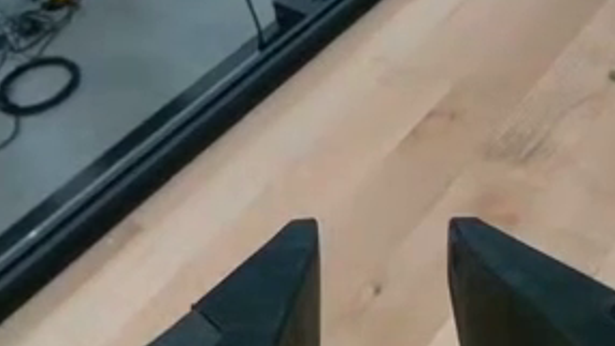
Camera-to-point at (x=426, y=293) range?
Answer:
356 millimeters
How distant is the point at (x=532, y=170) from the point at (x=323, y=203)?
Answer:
122 millimeters
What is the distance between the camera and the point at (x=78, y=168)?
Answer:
1944 millimeters
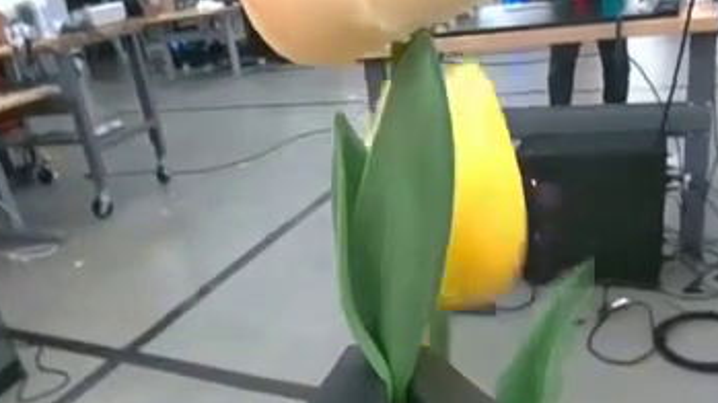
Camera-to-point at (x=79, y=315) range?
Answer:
2591 millimeters
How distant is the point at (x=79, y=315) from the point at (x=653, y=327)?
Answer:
2110 millimeters
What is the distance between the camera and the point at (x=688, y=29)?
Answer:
2169 millimeters
